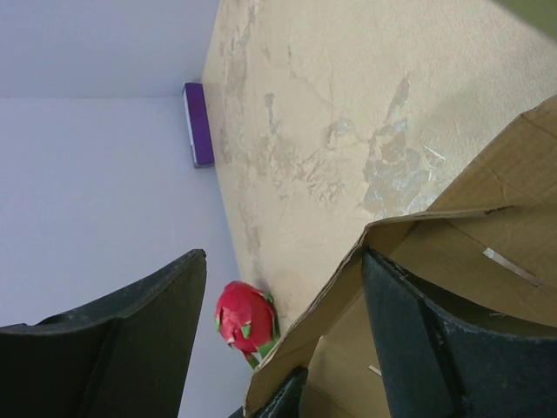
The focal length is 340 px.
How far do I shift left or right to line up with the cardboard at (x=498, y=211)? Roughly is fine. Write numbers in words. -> right: one hundred one millimetres
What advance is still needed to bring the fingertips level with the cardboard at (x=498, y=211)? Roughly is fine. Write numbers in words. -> twenty-one millimetres
